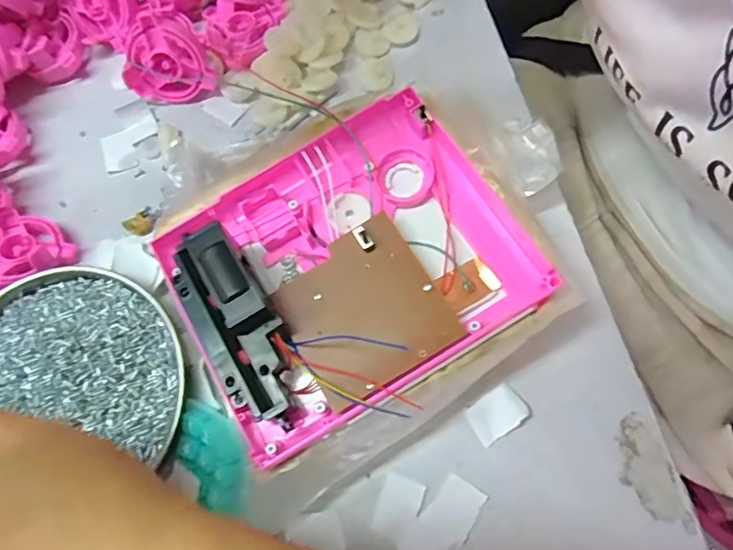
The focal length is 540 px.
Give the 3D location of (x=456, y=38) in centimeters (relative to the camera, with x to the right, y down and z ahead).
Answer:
(6.0, -15.7, 35.9)

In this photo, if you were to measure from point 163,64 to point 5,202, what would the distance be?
12.9cm

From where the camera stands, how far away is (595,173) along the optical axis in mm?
378

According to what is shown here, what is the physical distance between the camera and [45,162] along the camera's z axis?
0.348 metres

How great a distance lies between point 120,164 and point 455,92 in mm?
219

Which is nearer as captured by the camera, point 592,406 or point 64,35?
point 592,406

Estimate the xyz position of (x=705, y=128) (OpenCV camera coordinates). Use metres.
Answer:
(0.140, -0.061, 0.228)

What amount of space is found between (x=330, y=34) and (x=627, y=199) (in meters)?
0.221

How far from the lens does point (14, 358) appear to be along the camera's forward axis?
11.20 inches

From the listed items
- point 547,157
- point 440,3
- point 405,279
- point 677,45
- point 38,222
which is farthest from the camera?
point 440,3

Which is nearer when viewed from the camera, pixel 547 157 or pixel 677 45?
pixel 677 45

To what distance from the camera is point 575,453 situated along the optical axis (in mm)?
274

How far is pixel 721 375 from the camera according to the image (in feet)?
1.163

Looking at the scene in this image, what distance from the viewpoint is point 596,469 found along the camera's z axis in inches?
10.65

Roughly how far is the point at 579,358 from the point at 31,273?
1.002 feet

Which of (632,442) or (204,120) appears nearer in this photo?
(632,442)

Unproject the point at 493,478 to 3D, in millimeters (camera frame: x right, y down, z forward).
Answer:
(64, 102, 272)

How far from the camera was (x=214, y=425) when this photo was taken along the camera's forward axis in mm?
267

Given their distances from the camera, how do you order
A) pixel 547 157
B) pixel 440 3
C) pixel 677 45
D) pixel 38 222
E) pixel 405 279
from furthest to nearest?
pixel 440 3 > pixel 38 222 > pixel 547 157 > pixel 405 279 > pixel 677 45

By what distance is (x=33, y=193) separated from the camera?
0.344 m

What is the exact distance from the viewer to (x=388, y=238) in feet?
0.882

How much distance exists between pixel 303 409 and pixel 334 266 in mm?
72

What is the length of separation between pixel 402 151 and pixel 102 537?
0.721 feet
